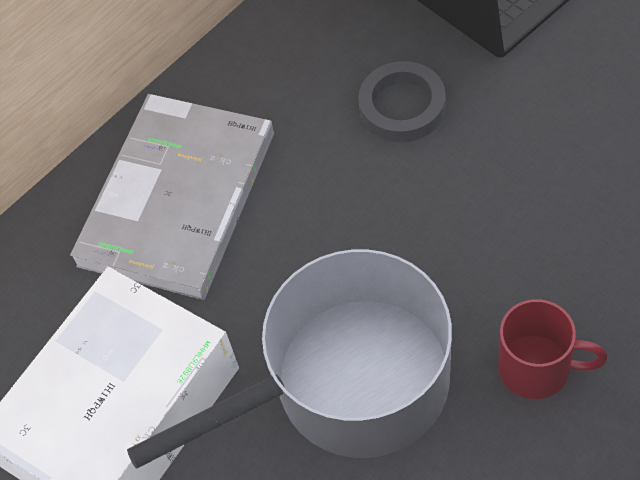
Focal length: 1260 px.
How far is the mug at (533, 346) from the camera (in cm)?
138.9
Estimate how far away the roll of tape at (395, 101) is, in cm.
158.2
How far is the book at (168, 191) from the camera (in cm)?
164.3
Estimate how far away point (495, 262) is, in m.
1.482
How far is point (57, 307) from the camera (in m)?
1.510
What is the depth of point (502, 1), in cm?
166.3
